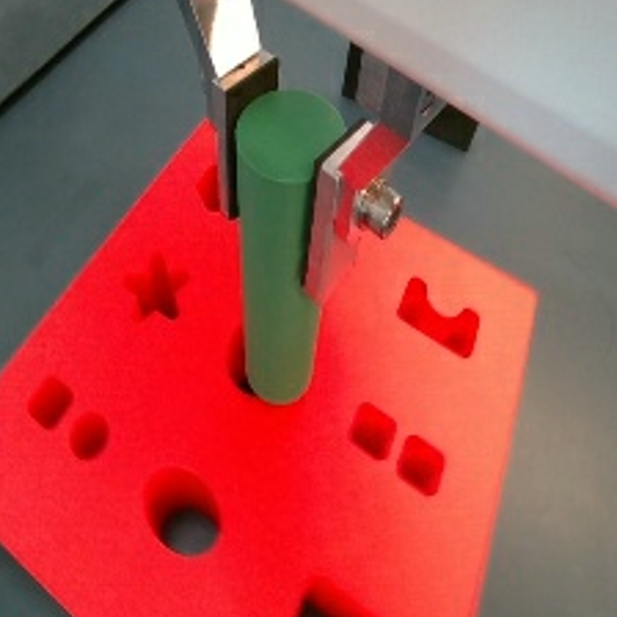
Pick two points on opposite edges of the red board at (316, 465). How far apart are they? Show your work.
True size ≈ 23.0 cm
Opposite edges: (33, 334), (488, 546)
Apparent size = sqrt((488 - 33)^2 + (546 - 334)^2) = 502 px
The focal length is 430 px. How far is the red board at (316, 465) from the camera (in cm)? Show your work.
Depth = focal length * true size / apparent size = 430 * 23.0 / 502 = 19.7 cm
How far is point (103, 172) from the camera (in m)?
0.35
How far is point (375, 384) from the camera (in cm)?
21.8
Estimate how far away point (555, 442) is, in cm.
26.1
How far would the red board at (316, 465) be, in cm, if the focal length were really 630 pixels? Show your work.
Depth = focal length * true size / apparent size = 630 * 23.0 / 502 = 28.9 cm
